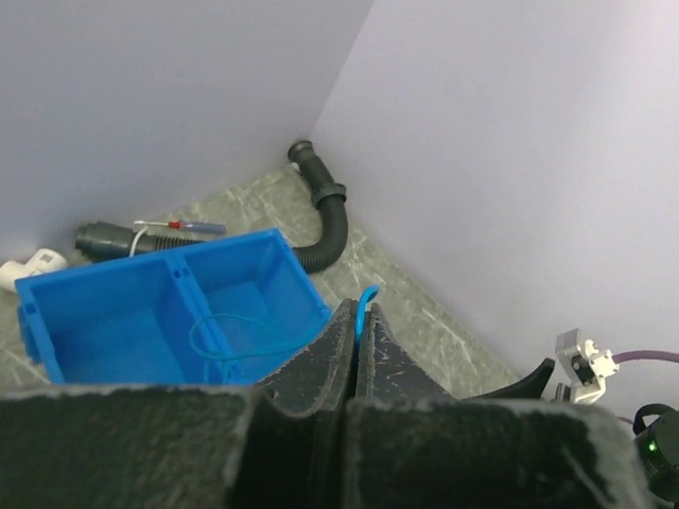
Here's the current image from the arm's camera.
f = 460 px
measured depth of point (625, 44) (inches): 21.7
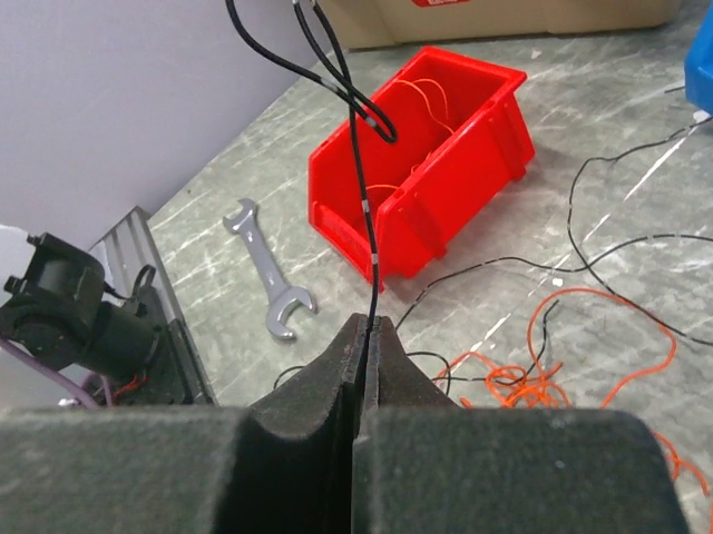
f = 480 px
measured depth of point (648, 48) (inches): 15.1
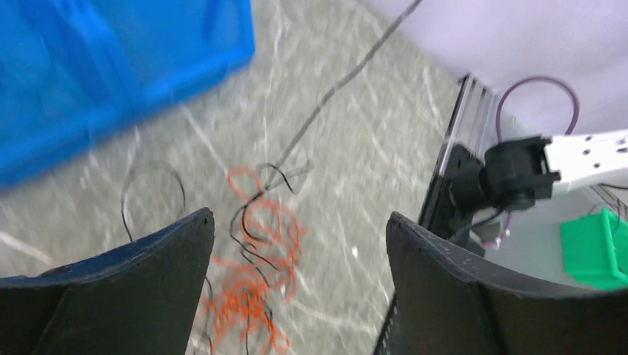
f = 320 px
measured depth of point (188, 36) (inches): 15.7
